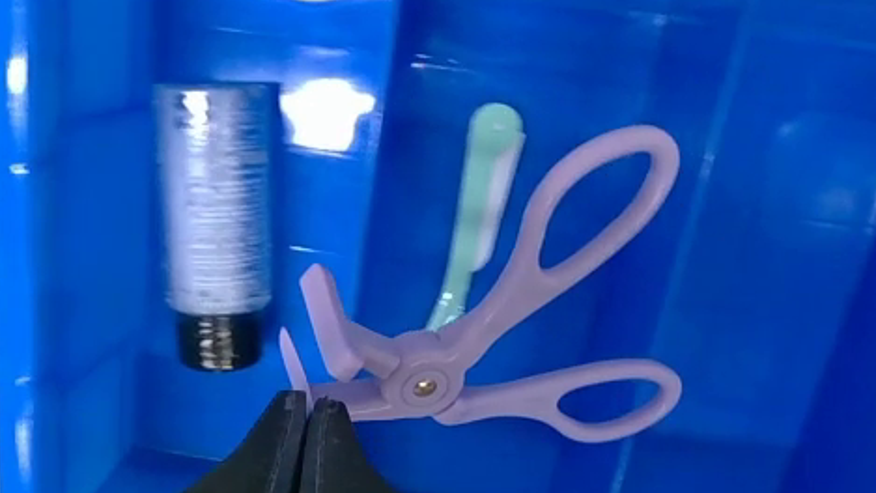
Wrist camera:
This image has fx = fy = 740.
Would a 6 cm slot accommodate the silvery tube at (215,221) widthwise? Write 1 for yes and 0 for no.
1

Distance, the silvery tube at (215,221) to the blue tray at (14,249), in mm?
59 mm.

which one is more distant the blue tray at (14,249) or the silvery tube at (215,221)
The silvery tube.

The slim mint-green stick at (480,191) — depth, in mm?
242 mm.

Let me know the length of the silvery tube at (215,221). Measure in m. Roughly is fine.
0.09 m.

